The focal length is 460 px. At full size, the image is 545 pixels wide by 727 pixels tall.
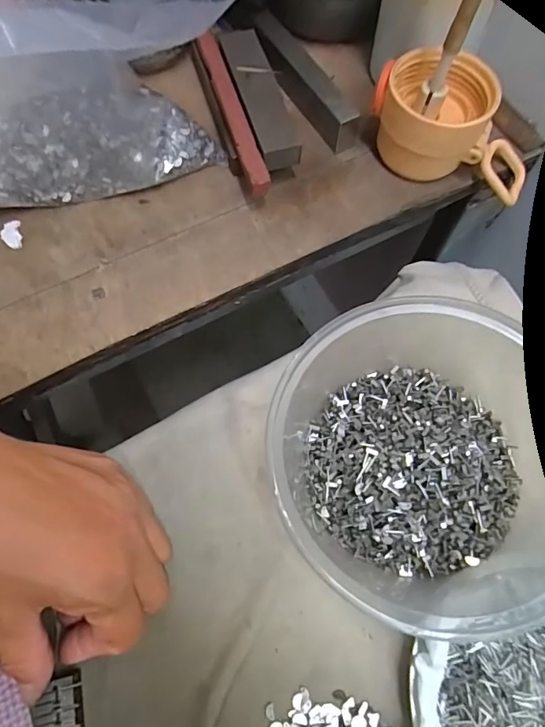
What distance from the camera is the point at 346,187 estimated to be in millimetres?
298

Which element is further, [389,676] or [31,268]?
[31,268]

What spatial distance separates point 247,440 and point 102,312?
112mm

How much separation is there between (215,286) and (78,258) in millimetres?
87

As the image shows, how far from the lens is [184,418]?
27.6 cm

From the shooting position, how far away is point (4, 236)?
0.282 metres

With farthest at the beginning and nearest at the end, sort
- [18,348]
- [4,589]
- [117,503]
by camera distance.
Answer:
1. [18,348]
2. [117,503]
3. [4,589]

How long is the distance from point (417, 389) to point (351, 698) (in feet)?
0.499

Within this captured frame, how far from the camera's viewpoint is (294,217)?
291 millimetres

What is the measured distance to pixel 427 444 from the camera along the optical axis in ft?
0.745

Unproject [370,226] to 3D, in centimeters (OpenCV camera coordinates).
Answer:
(6.2, -8.6, 28.7)

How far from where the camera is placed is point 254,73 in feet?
0.951

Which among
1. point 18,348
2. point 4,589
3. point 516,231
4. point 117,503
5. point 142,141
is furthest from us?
point 516,231

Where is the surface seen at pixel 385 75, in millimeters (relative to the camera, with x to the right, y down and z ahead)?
(66, -168, 266)

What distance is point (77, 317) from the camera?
26.0cm

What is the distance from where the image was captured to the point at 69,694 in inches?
8.18

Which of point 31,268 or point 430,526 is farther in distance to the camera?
point 31,268

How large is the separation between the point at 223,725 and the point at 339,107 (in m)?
0.350

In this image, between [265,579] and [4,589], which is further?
[265,579]

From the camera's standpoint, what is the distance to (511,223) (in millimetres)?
368

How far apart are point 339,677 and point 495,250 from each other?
0.340m

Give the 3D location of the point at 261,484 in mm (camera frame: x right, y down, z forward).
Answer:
(-6, 67, 251)

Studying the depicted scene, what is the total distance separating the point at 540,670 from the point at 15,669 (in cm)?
23.7
